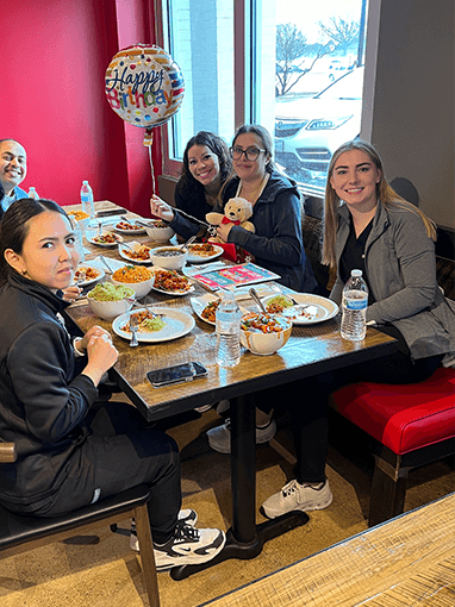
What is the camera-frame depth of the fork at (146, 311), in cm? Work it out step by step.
Opposite edges: (131, 316), (165, 314)
Actual size across the view ≈ 11.5 cm
Apparent size = √((165 − 131)² + (316 − 314)²) = 34 px
Focal length ≈ 530 px
Distance = focal length × actual size ÷ apparent size = 530 × 11.5 ÷ 34 = 179.3 cm
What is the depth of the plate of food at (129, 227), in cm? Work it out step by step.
Opposite edges: (114, 226), (145, 230)
Actual size across the view ≈ 17.7 cm
Apparent size = √((145 − 114)² + (230 − 226)²) = 31 px
Distance = focal length × actual size ÷ apparent size = 530 × 17.7 ÷ 31 = 302.6 cm
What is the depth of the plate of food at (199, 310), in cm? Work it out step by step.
Opposite edges: (207, 292), (207, 323)
Actual size across the view ≈ 10.5 cm
Apparent size = 323 − 292 = 31 px
Distance = focal length × actual size ÷ apparent size = 530 × 10.5 ÷ 31 = 179.5 cm
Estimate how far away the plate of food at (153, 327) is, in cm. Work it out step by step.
Opposite edges: (111, 324), (195, 324)
Actual size across the view ≈ 26.7 cm
Apparent size = 195 − 111 = 84 px
Distance = focal length × actual size ÷ apparent size = 530 × 26.7 ÷ 84 = 168.5 cm
